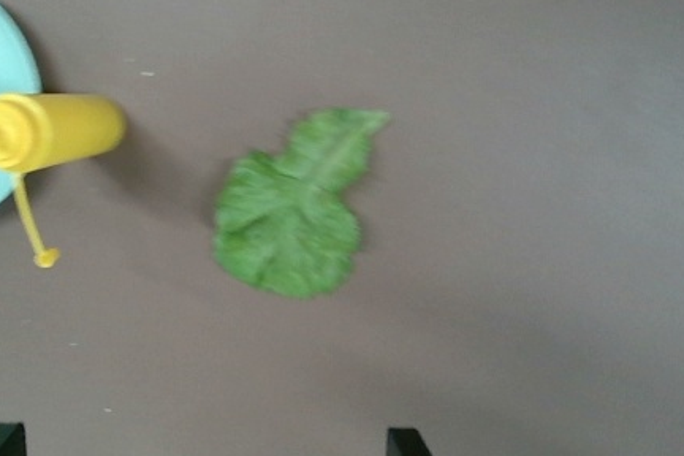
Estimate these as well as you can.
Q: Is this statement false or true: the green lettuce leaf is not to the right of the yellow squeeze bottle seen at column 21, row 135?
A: false
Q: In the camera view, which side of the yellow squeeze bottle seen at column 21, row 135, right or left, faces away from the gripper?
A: left
